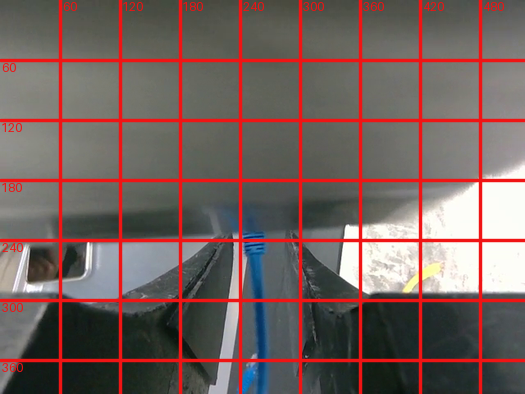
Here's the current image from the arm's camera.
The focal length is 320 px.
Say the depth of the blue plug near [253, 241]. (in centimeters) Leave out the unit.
16.0
